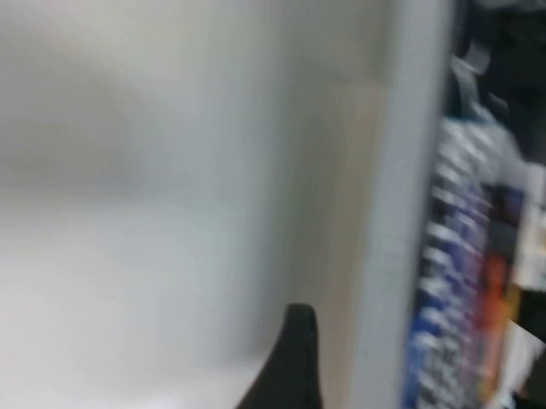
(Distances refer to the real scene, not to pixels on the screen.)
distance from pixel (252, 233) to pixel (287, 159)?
Roughly 3.6 centimetres.
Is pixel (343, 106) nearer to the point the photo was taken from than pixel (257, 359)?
no
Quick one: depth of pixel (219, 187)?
It's roughly 17.7 centimetres from the lens.
